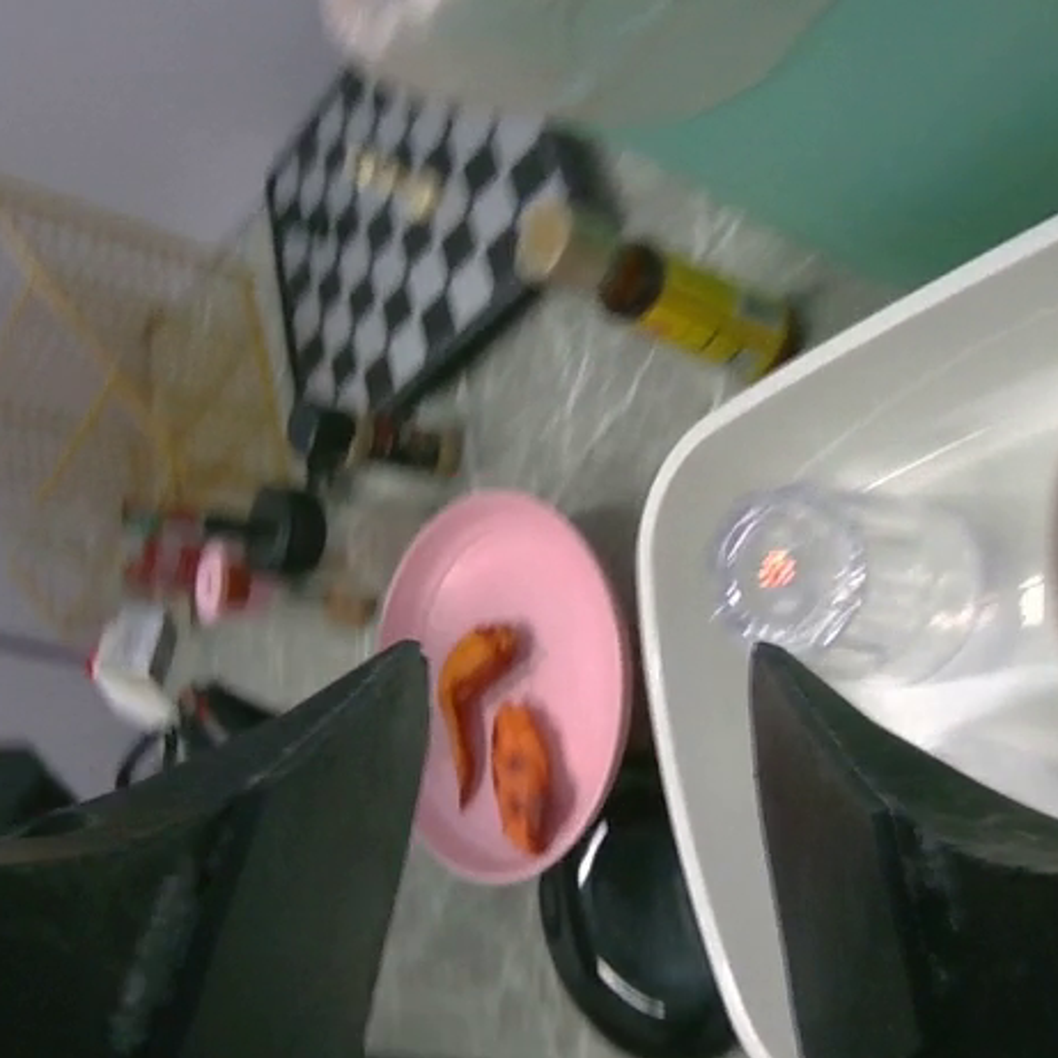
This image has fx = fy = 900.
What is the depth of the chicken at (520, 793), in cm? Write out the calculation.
Actual size ≈ 7.1 cm
Endpoints: (520, 705), (520, 850)
Size in the image = 850 − 705 = 145 px
Depth = focal length × actual size / size in the image = 900 × 7.1 / 145 = 44.1 cm
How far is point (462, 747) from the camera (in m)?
0.492
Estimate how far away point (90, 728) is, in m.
0.868
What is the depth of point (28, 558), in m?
0.872
